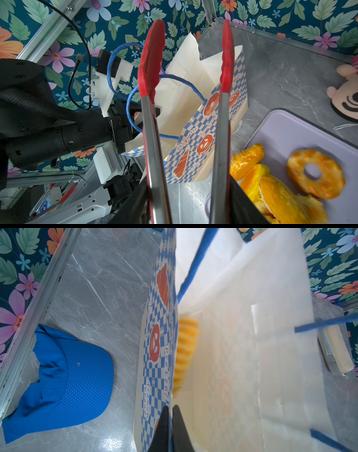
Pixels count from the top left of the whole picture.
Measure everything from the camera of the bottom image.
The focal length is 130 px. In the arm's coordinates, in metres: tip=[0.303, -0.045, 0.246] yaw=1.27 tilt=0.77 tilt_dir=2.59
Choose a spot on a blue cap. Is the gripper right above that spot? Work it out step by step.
Blue cap: at (67, 383)
Spot straight below the gripper: (171, 413)
Gap right in the picture ≈ -0.159 m
Gap up in the picture ≈ 0.018 m
Picture right, in the arm's axes = (cos(yaw), sin(yaw)) = (cos(1.27), sin(1.27)) = (0.296, 0.955)
Picture up, in the arm's axes = (-sin(yaw), cos(yaw)) = (-0.955, 0.296)
Move = gap right * picture right + gap up * picture up = -0.159 * (0.296, 0.955) + 0.018 * (-0.955, 0.296) = (-0.064, -0.147) m
New position = tip + move = (0.303, -0.045) + (-0.064, -0.147) = (0.239, -0.192) m
Length of the move = sqrt((-0.064)^2 + (-0.147)^2) = 0.160 m
Lined up (within 0.02 m)? 0.160 >= 0.02, so no
